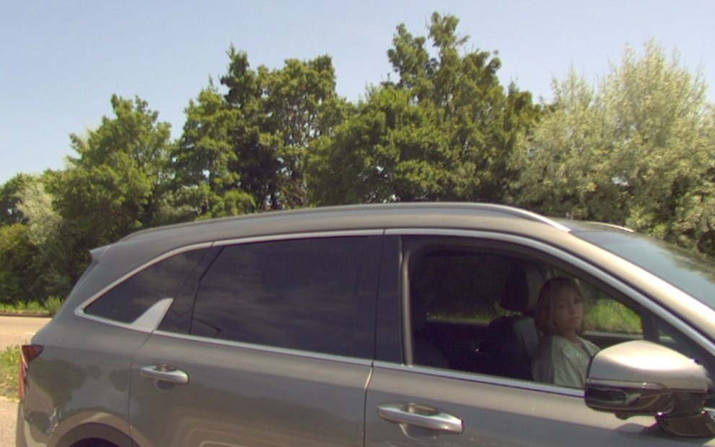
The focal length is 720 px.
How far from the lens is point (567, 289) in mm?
3027

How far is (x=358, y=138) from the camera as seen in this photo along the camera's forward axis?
75.5 feet

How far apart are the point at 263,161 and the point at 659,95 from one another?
14660 millimetres

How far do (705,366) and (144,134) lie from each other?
91.7ft

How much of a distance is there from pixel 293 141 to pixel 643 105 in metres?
13.8

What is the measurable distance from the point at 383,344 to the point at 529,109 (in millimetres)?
22493

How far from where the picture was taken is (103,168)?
88.2 feet

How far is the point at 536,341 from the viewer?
3043mm

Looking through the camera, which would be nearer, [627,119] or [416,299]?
[416,299]

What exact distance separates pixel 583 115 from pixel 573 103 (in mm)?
1875

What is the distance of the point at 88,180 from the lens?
27.3 m

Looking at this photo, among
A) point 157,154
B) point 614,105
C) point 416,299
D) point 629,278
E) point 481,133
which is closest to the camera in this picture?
point 629,278

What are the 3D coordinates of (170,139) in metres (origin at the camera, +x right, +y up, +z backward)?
(-8.08, 3.56, -30.68)

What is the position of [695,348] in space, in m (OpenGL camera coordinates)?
(1.41, -0.52, -3.24)

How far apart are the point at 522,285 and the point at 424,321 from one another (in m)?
0.94

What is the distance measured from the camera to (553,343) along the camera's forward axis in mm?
3035

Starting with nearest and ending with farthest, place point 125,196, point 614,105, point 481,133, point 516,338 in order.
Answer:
point 516,338 → point 614,105 → point 481,133 → point 125,196

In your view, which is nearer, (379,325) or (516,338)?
(516,338)

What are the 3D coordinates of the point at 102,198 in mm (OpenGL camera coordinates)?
(-9922, 966, -27126)

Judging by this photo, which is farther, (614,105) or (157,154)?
(157,154)

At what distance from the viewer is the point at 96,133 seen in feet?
109

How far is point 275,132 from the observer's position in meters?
30.0

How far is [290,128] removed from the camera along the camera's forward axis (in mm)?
34352
